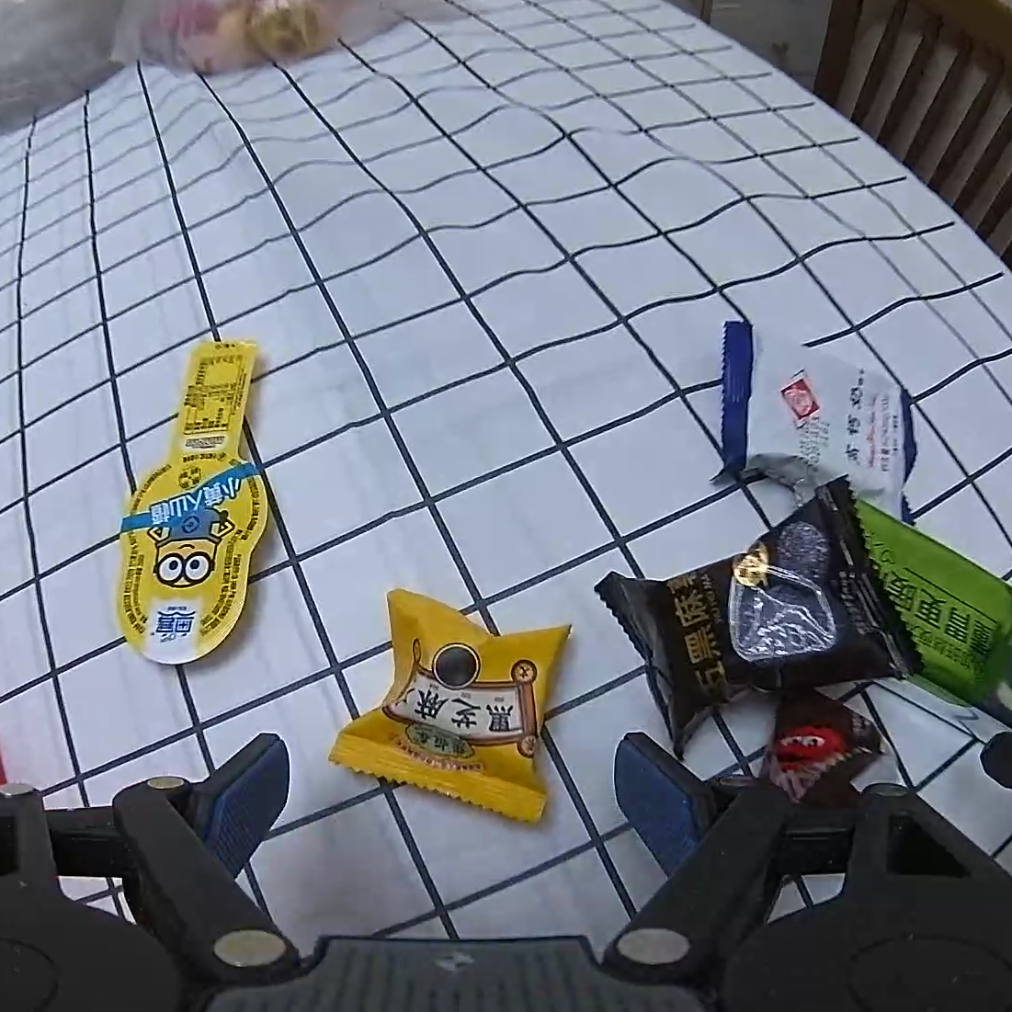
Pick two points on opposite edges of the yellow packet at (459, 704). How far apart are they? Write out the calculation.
Actual span ~ 4.3 cm
Edge pixels: (434, 789), (483, 628)
Span in the image = sqrt((483 - 434)**2 + (789 - 628)**2) = 168 px
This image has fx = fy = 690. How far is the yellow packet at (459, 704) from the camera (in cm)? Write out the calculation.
Distance = focal length * actual span / span in the image = 690 * 4.3 / 168 = 17.7 cm
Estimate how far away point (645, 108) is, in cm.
28.7
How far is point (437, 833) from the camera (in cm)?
17.8
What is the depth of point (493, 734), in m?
0.17
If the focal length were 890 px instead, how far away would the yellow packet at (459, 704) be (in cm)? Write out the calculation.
Distance = focal length * actual span / span in the image = 890 * 4.3 / 168 = 22.8 cm
